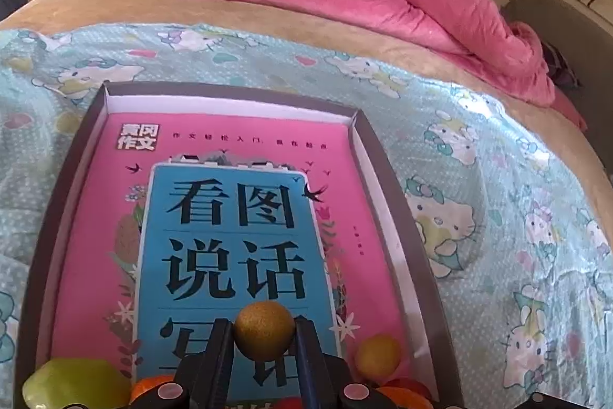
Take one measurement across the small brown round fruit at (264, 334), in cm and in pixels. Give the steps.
True span ≈ 2.3 cm
Edge pixels: (264, 301), (264, 361)
Apparent span = 361 - 301 = 60 px
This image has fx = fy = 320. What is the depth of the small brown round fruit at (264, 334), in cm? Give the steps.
Distance = focal length · true span / apparent span = 320 · 2.3 / 60 = 12.3 cm
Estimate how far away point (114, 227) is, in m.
0.184
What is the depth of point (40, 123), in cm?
21.5
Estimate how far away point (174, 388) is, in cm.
7.8
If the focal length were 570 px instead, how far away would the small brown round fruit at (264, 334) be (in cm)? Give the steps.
Distance = focal length · true span / apparent span = 570 · 2.3 / 60 = 21.9 cm
